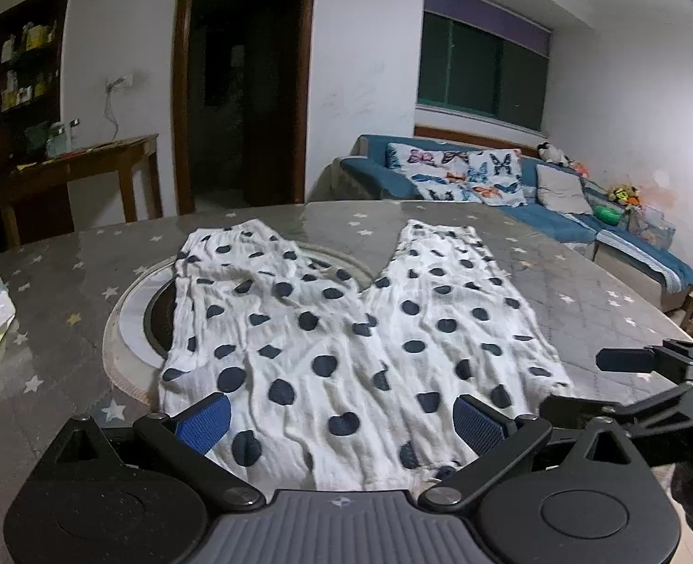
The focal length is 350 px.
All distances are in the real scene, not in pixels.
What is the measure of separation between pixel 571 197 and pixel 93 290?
339.2cm

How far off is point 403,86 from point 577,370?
242.7cm

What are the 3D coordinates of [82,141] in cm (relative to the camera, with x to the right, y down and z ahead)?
(-171.2, -97.7, 164.5)

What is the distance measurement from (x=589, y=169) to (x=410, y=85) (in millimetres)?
2198

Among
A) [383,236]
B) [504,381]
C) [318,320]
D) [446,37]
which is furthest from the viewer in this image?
[446,37]

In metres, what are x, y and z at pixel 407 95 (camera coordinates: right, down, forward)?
(0.434, -1.354, 2.216)

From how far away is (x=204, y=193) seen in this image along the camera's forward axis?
2845 mm

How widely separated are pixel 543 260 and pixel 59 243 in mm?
833

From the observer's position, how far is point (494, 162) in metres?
2.417

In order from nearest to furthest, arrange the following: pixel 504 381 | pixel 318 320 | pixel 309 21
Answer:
1. pixel 504 381
2. pixel 318 320
3. pixel 309 21

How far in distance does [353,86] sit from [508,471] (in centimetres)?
244.0

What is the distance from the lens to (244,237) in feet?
1.523

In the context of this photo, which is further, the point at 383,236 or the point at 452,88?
the point at 452,88

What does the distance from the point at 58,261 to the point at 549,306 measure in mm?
694

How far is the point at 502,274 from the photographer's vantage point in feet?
1.395

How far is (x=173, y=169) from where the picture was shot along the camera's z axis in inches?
77.58

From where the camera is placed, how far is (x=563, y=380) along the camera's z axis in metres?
0.250

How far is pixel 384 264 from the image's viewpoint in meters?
0.420

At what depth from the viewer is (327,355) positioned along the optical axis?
0.260 meters

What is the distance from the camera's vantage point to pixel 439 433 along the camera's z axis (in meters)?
0.198

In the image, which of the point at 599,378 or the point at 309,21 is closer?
the point at 599,378

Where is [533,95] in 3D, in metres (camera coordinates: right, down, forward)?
(2.158, -2.228, 3.179)

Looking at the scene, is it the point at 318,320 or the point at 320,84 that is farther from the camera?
the point at 320,84
